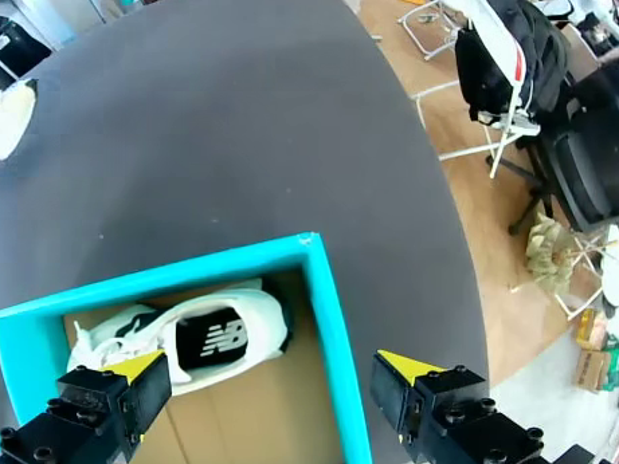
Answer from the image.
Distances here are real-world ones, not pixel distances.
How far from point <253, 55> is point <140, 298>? approx 40.3 centimetres
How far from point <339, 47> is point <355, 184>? approx 26.1 centimetres
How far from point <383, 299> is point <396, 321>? approx 3.3 centimetres
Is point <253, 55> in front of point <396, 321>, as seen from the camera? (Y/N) N
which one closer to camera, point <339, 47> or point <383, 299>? Point <383, 299>, it seems.
